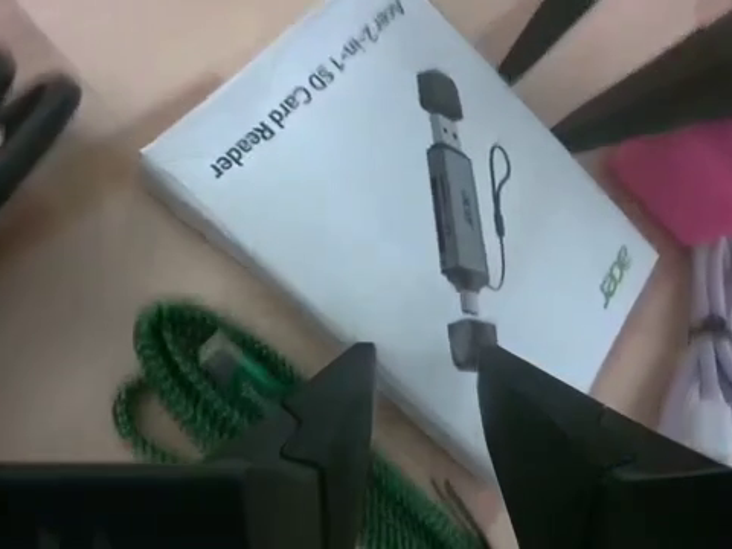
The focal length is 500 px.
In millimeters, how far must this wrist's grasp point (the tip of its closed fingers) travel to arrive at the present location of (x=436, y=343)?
10

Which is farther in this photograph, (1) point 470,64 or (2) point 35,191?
(1) point 470,64

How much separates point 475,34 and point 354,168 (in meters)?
0.064

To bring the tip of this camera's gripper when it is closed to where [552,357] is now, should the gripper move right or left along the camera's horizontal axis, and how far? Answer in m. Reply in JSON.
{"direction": "right", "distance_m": 0.029}

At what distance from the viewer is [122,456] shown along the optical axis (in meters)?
0.091

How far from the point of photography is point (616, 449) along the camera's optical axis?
6.0 centimetres

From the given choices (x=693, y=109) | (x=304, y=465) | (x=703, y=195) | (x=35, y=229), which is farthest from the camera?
(x=703, y=195)

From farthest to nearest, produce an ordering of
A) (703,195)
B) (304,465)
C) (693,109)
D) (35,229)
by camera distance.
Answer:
(703,195) > (693,109) > (35,229) > (304,465)

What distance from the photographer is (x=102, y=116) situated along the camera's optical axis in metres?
0.098

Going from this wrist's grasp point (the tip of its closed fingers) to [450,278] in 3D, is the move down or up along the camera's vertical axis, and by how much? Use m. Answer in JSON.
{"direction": "up", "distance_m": 0.019}

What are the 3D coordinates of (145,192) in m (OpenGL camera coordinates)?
(-0.043, 0.016, -0.097)

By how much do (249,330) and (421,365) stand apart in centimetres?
3.5

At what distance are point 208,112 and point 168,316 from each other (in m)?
0.039

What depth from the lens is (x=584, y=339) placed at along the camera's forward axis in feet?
0.372

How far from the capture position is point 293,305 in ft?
0.318

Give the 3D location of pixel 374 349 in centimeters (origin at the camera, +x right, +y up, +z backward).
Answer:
(0.2, -1.6, -10.2)

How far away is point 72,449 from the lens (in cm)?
8.9

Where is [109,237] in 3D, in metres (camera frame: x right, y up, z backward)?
(-0.049, 0.007, -0.095)

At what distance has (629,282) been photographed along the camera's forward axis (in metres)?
0.122

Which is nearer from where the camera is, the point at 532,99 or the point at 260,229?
the point at 260,229

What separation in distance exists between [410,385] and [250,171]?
5.2 cm

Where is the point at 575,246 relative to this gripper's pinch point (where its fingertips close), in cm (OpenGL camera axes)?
(3.7, 2.6, -0.8)

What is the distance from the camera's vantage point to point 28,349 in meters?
0.089

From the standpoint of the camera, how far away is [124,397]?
0.304 ft

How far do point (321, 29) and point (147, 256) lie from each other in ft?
0.196

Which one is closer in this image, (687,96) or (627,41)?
(687,96)
